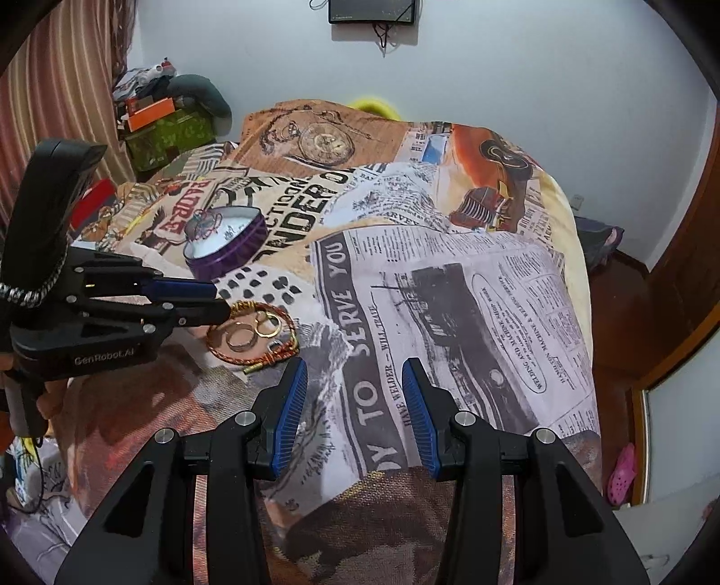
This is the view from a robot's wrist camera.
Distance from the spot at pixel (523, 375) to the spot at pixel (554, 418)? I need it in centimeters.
4.6 centimeters
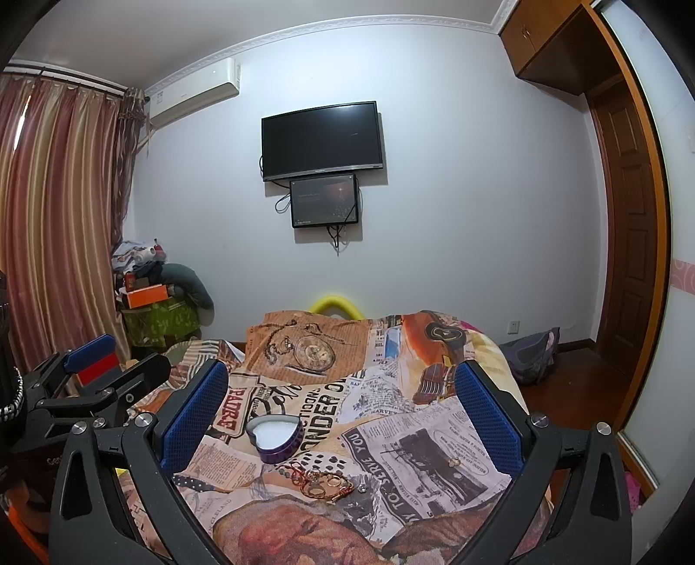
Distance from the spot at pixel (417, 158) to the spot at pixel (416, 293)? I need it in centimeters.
82.1 centimeters
